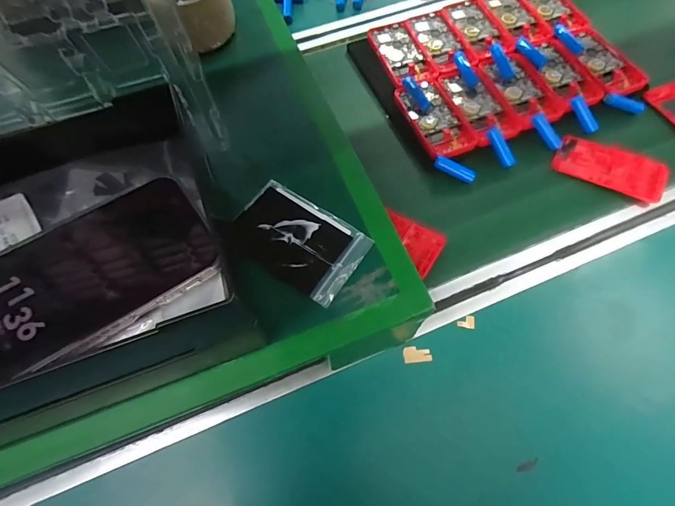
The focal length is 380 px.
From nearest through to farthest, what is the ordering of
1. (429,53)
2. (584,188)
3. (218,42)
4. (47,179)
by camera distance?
(47,179), (218,42), (584,188), (429,53)

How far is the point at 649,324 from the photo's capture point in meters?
0.406

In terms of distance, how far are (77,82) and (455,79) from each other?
45.3 cm

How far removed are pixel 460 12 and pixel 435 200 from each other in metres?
0.328

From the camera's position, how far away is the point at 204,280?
0.773ft

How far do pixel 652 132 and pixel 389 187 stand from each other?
0.355 metres

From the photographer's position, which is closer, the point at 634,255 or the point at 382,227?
the point at 382,227

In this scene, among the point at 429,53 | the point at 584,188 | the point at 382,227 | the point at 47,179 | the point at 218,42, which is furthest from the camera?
the point at 429,53

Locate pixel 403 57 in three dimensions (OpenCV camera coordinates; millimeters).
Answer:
(92, -274, 539)

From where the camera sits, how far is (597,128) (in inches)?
19.46

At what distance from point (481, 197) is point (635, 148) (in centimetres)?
21.0

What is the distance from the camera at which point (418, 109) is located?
50.5 cm

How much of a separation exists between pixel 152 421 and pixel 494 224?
39.3cm

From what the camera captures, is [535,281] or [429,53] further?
[429,53]

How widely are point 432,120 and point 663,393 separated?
0.386 metres

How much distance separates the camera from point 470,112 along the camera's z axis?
49.9cm

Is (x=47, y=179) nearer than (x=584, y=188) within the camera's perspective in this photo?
Yes

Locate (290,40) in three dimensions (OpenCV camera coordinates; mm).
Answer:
(-52, -235, 425)

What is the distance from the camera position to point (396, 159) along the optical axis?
0.483 metres

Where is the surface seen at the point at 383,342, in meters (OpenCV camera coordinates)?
(0.046, 0.089, 0.383)

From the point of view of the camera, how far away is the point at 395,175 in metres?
0.469

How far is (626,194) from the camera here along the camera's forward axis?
45.8cm

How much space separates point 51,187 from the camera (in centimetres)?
25.0
